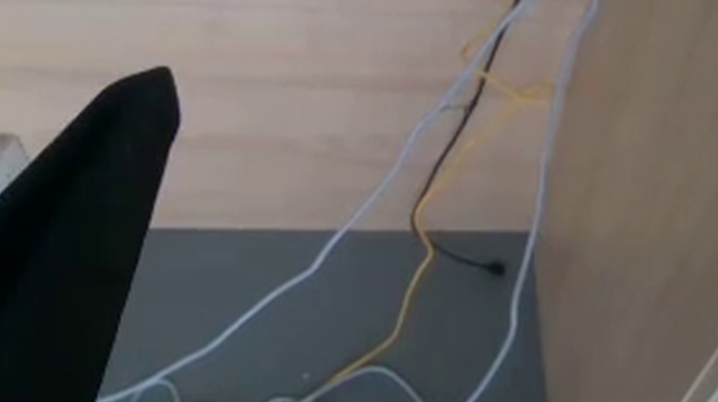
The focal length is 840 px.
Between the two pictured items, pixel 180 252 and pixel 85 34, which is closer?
pixel 85 34

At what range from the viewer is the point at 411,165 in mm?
1154

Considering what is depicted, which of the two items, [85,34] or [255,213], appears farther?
[255,213]

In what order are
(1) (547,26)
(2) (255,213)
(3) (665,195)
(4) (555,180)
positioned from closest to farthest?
1. (3) (665,195)
2. (1) (547,26)
3. (4) (555,180)
4. (2) (255,213)

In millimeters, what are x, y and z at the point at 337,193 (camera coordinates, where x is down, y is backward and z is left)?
(-11, -1213, 27)

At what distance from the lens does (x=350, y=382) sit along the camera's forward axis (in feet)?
3.791

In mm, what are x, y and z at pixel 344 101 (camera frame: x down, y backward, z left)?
(-124, -1069, 15)

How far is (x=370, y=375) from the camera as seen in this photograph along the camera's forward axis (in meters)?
1.159

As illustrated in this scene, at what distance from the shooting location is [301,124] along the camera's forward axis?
3.625 feet

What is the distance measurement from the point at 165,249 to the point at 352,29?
480 mm

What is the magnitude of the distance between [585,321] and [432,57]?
34.8 centimetres

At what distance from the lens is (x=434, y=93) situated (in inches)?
41.14

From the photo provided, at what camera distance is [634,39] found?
0.733 meters

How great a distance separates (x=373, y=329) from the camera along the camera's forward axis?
3.909ft

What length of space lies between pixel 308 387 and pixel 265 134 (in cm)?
33.8

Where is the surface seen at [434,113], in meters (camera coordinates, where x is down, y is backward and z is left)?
(-0.109, -1.073, -0.097)

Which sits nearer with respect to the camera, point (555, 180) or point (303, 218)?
point (555, 180)

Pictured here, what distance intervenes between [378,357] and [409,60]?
1.358ft

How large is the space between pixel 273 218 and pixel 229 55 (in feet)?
1.057

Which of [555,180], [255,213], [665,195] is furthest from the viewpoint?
[255,213]

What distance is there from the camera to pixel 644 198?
0.714 meters

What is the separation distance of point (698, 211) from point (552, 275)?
503 mm

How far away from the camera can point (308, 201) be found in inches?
48.53
